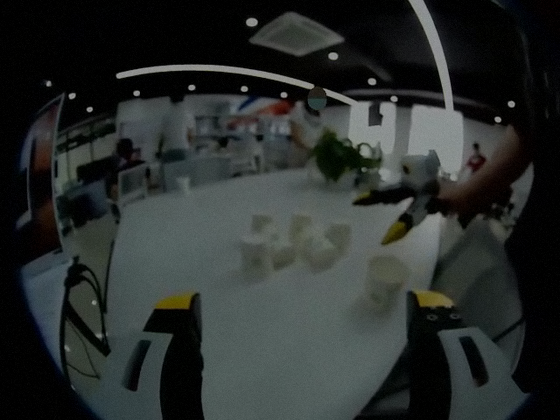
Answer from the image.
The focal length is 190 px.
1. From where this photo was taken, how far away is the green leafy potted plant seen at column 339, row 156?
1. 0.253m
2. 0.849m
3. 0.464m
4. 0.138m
2.
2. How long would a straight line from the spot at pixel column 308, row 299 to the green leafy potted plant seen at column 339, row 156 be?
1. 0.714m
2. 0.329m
1.
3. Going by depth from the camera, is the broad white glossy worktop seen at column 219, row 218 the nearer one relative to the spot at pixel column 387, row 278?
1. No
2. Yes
1.
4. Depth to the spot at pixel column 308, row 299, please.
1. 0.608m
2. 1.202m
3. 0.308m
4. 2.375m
3.
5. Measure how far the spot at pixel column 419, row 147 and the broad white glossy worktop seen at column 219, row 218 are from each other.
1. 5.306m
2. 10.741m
1.
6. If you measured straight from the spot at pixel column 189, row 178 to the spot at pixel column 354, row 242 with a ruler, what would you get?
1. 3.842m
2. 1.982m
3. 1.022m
3.
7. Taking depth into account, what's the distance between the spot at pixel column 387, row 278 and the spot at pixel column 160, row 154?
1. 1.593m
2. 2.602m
2.
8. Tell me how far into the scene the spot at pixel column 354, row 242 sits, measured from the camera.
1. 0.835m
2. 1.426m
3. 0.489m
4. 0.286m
3.
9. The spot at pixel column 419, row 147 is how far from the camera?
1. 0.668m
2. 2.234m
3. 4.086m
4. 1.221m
3.
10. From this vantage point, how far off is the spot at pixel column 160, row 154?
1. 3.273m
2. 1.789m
2.
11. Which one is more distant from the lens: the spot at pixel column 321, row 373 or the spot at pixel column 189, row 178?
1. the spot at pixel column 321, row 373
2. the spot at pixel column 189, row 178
2.
